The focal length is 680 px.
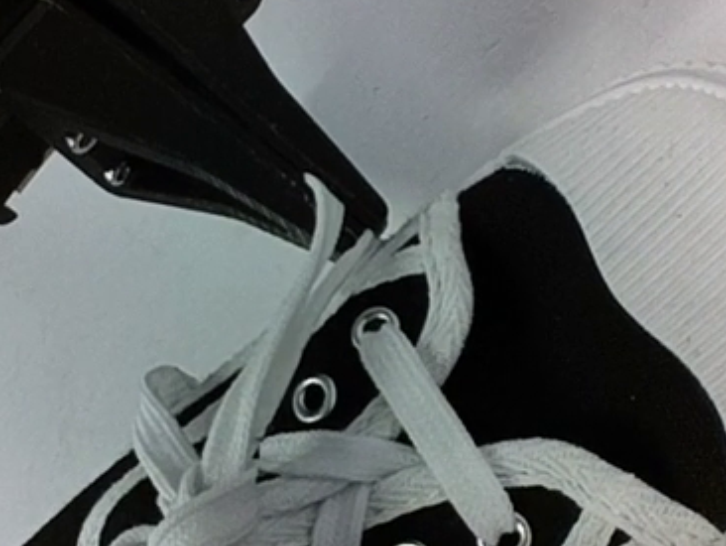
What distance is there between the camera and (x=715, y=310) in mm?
91

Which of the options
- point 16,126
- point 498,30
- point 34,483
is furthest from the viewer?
point 34,483

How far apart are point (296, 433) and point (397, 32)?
146 millimetres

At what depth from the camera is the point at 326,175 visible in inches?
5.12

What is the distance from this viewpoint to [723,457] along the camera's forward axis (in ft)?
0.281

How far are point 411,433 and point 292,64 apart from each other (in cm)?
17.1

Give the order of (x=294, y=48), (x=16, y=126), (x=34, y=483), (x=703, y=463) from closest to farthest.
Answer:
(x=703, y=463), (x=16, y=126), (x=294, y=48), (x=34, y=483)

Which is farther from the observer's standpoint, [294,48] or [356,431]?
[294,48]

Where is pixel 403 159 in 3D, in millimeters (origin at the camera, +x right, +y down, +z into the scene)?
(12, -32, 191)

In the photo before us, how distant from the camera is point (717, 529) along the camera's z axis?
8.3cm

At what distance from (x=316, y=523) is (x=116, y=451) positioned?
0.521ft

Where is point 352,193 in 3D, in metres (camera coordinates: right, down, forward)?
(-0.002, -0.015, 0.132)

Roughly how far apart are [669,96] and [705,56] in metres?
0.053

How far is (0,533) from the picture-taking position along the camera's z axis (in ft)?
0.916

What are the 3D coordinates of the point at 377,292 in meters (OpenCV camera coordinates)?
(0.003, 0.003, 0.118)

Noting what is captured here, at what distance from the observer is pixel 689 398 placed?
90 millimetres

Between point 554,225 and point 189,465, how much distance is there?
7.1 cm

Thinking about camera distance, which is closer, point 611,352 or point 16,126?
point 611,352

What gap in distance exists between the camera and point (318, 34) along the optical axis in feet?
0.774

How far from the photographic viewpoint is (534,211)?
11.3 cm

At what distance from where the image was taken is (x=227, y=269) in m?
0.226

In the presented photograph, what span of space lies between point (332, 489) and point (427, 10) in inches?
6.15

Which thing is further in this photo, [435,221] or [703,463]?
[435,221]
